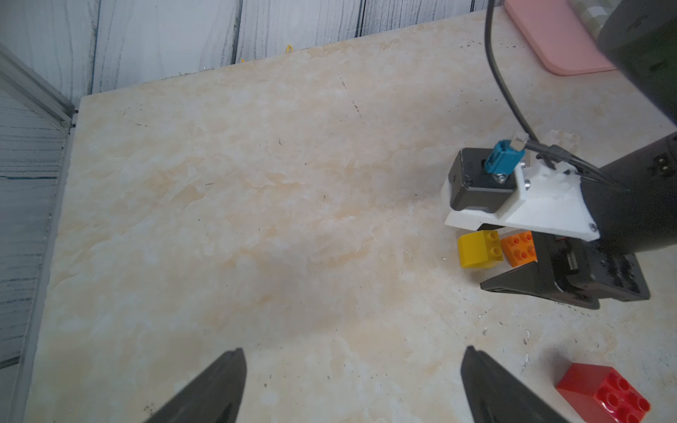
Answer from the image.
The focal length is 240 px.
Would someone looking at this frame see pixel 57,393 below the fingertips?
Yes
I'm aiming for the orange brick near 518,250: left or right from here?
Right
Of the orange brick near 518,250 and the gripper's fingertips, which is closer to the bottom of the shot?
The gripper's fingertips
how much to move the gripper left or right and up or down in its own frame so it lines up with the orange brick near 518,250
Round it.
0.18 metres right, 0.05 metres down
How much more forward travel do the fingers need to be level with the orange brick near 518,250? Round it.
~0.15 metres
